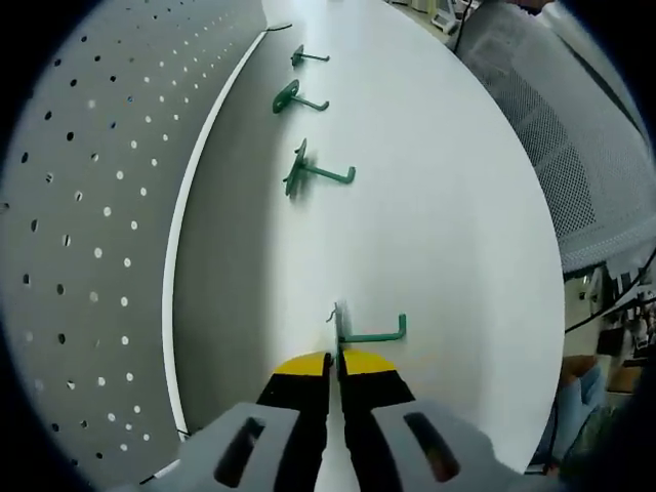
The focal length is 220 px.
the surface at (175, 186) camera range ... 14.4 cm
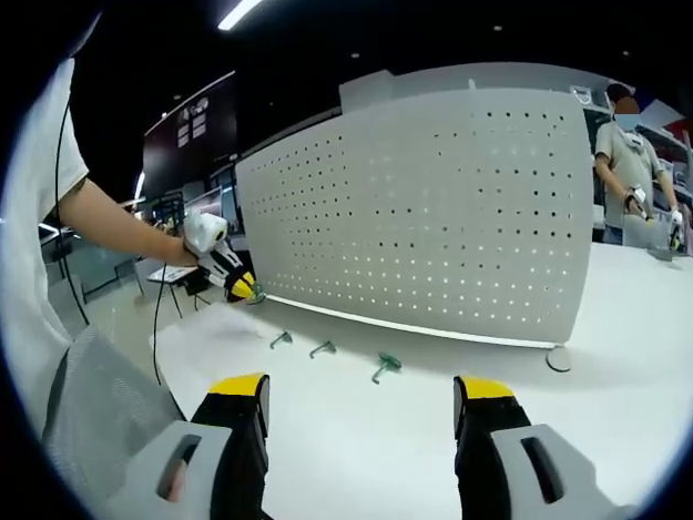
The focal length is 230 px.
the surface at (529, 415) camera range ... 15.9 cm
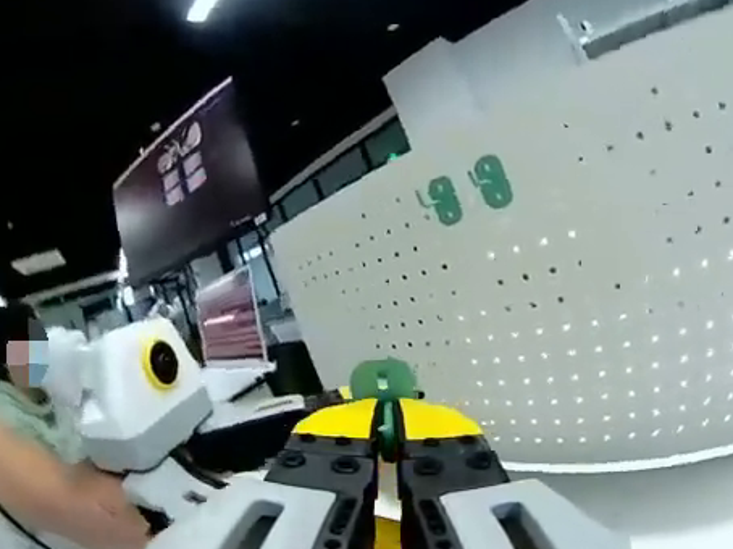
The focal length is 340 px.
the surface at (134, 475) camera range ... 11.0 cm
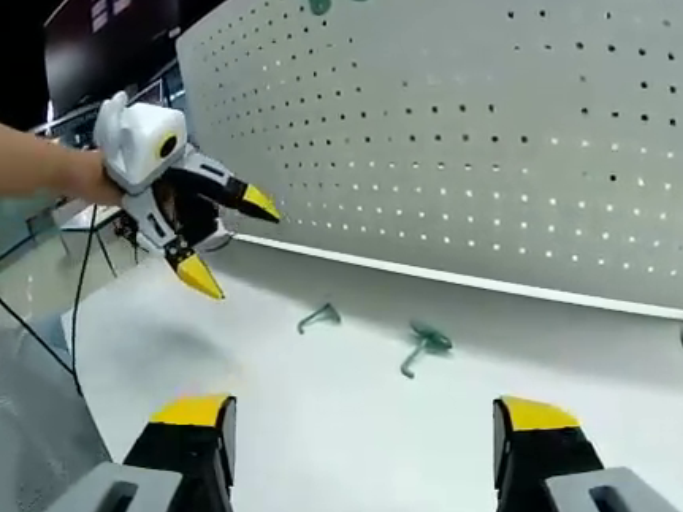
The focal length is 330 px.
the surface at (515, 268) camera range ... 29.0 cm
